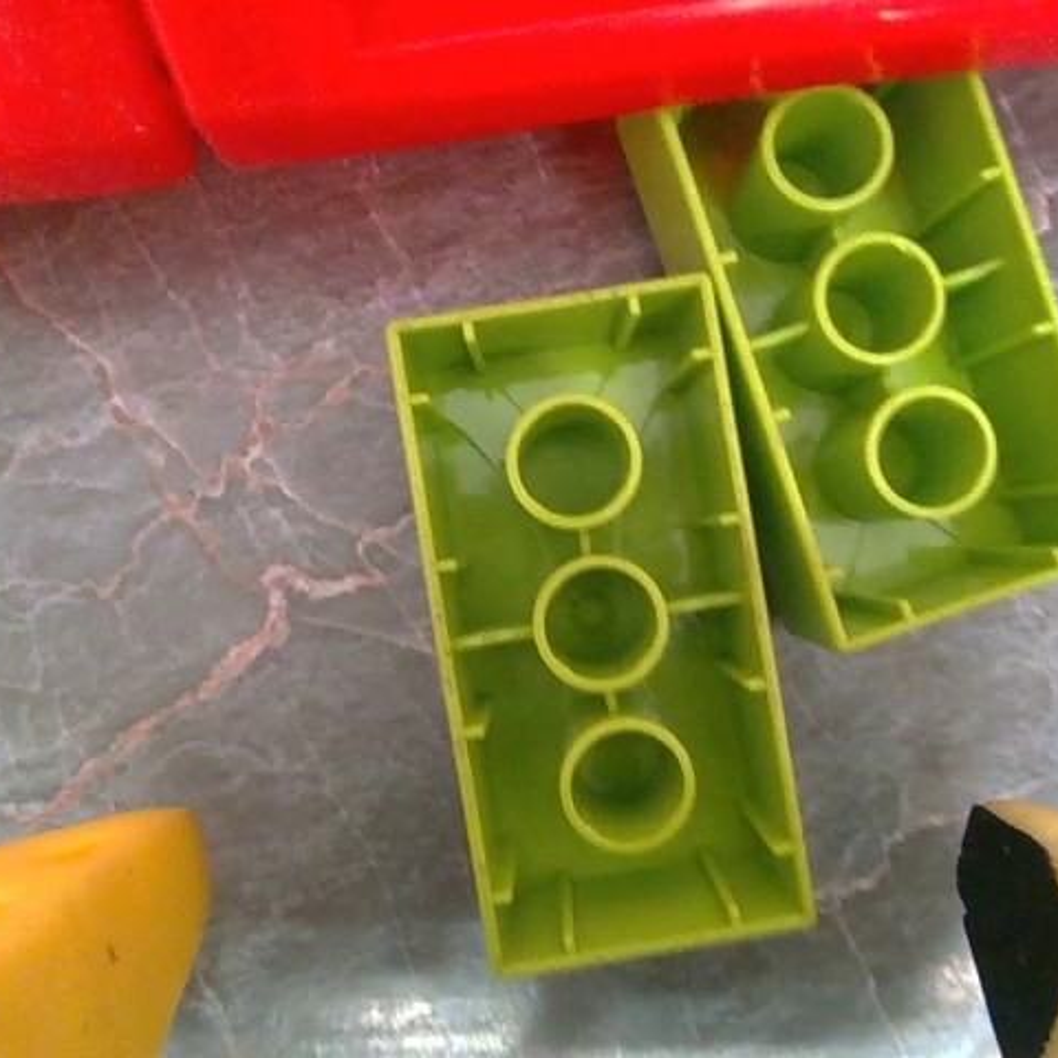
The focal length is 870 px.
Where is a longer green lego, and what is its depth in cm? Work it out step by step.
Location: (933, 479)
Opposite edges: (794, 92), (966, 609)
Size in pixels = √((966 - 794)² + (609 - 92)²) = 545 px
Actual size ≈ 5.4 cm
Distance = focal length · actual size / size in pixels = 870 · 5.4 / 545 = 8.6 cm
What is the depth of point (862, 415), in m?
0.090
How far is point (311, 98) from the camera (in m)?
0.069
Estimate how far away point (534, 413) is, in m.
0.084
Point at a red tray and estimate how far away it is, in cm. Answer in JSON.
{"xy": [287, 78], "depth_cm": 6.8}
